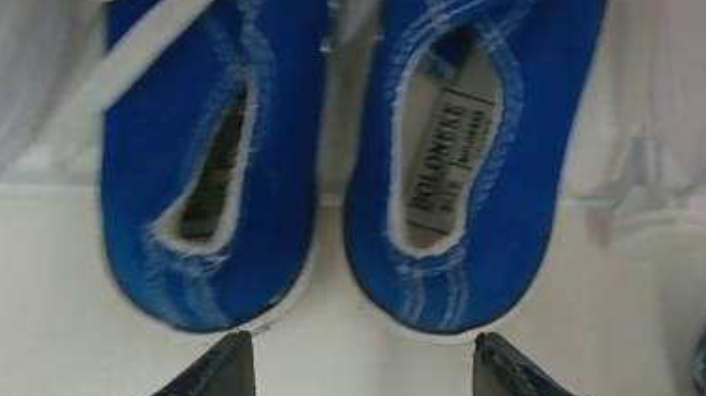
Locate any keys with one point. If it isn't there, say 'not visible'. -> not visible
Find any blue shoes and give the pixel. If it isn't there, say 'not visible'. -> (457, 258)
